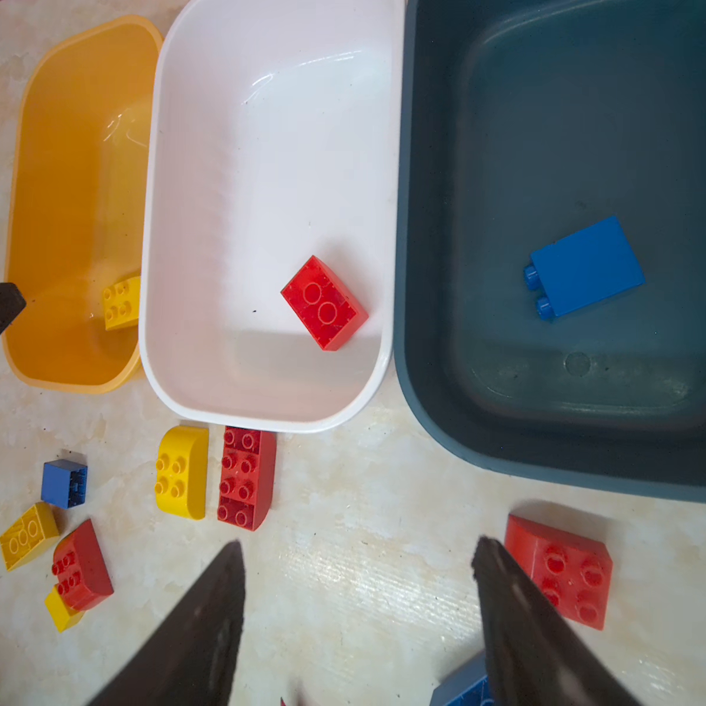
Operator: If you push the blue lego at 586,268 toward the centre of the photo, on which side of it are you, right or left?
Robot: right
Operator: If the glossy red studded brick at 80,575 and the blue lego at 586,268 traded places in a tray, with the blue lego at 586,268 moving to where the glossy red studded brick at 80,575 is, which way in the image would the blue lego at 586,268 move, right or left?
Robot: left
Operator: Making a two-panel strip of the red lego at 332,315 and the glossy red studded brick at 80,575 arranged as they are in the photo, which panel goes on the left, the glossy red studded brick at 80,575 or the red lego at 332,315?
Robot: the glossy red studded brick
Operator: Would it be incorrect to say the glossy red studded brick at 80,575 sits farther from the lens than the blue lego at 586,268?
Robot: no
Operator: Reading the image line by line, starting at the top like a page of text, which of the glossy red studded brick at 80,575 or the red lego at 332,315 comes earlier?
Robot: the red lego
